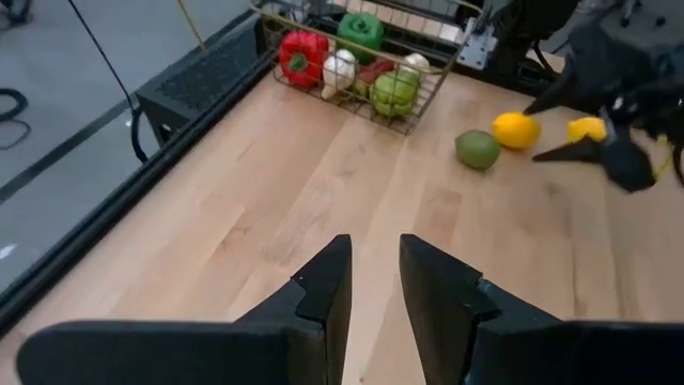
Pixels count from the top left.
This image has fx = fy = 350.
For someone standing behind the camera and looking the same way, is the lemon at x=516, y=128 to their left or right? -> right
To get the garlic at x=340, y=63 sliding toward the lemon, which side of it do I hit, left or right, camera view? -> left
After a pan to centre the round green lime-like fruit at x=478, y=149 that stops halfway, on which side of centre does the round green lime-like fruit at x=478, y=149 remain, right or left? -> right
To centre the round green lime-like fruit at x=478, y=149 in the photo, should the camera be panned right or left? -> right
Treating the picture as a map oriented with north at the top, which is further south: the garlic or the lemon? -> the lemon
